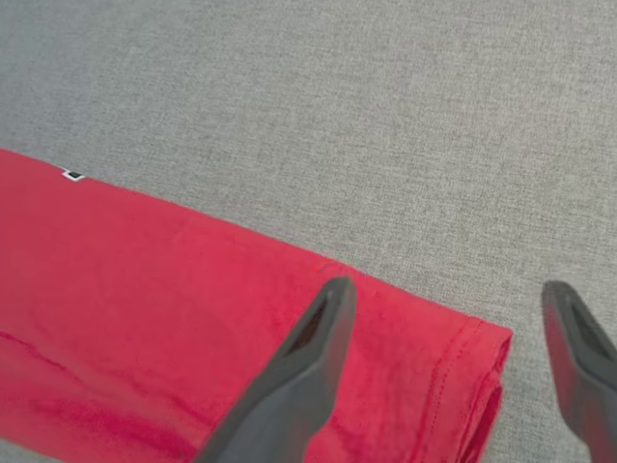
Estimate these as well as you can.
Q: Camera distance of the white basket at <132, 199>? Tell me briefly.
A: I don't see a white basket.
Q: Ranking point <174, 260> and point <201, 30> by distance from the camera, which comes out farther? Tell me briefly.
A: Point <201, 30> is further.
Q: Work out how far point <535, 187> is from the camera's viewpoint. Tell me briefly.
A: It's roughly 19.6 centimeters from the lens.
